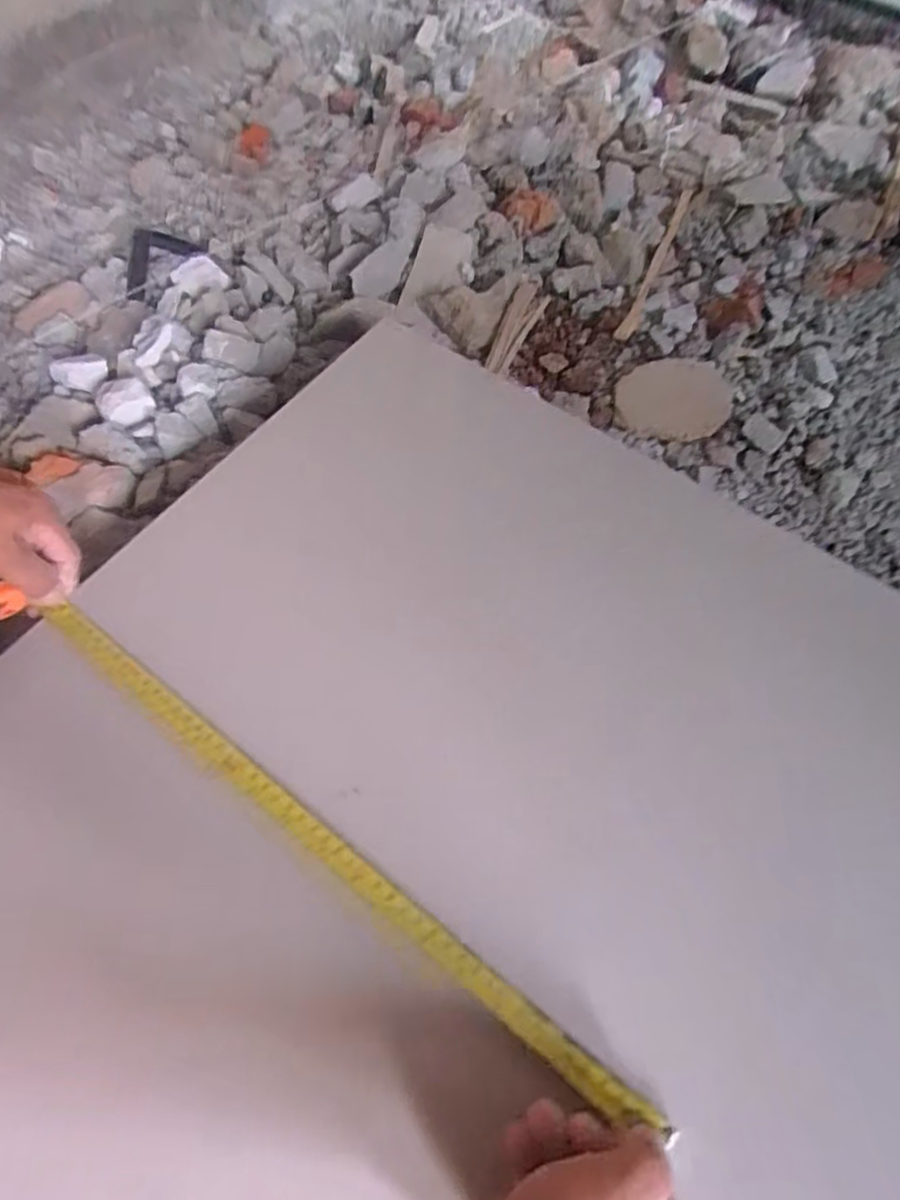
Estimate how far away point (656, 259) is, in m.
0.707
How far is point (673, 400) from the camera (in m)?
0.624
